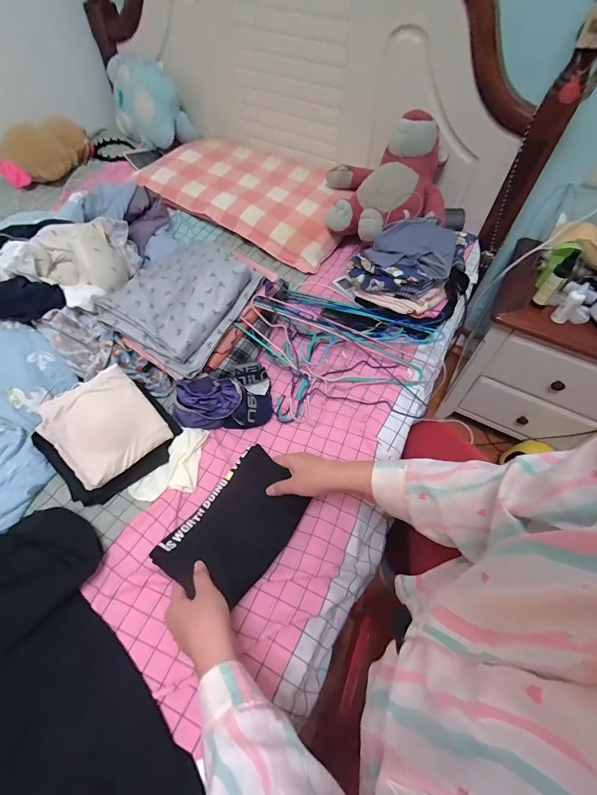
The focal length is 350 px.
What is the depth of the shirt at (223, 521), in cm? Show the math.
Edges: (290, 476), (183, 589)
Physical size ≈ 25.2 cm
Size in pixels = √((290 - 183)² + (589 - 476)²) = 156 px
Depth = focal length · physical size / size in pixels = 350 · 25.2 / 156 = 56.5 cm
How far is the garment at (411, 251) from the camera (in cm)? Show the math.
Edges: (363, 250), (450, 271)
Physical size ≈ 20.4 cm
Size in pixels = √((450 - 363)² + (271 - 250)²) = 89 px
Depth = focal length · physical size / size in pixels = 350 · 20.4 / 89 = 80.2 cm
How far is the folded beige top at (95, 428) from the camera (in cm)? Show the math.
Edges: (58, 454), (144, 394)
Physical size ≈ 18.2 cm
Size in pixels = √((144 - 58)² + (454 - 394)²) = 105 px
Depth = focal length · physical size / size in pixels = 350 · 18.2 / 105 = 60.7 cm
